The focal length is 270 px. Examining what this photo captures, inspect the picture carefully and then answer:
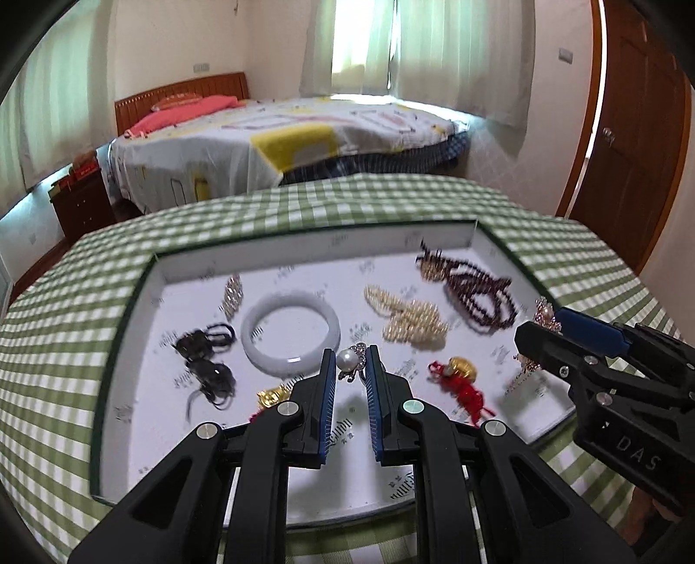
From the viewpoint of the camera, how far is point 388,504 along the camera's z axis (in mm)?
103

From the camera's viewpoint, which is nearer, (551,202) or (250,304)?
(250,304)

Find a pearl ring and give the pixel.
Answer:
(347, 360)

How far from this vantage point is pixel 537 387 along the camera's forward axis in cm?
15.3

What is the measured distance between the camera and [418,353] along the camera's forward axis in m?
0.177

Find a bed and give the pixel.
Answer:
[278, 139]

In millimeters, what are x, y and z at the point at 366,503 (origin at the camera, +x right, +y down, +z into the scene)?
(8, 109, 104)

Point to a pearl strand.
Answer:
(410, 315)

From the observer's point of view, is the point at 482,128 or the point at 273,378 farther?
the point at 482,128

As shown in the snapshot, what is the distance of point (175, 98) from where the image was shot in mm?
1297

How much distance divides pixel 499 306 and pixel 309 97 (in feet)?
7.085

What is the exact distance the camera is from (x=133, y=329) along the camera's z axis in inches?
5.88

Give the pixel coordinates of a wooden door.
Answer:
(630, 143)

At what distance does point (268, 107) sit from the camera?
1081mm

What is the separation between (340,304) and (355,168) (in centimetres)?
53.5

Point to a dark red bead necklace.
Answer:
(474, 290)

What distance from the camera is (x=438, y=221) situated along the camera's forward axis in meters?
0.252

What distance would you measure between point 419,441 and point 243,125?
0.737 metres

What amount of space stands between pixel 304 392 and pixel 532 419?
156 millimetres

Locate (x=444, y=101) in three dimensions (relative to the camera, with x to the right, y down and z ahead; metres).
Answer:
(0.542, -1.105, 1.196)

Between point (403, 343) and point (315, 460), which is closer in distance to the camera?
point (315, 460)

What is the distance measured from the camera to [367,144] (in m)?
0.657

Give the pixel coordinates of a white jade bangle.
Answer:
(290, 332)
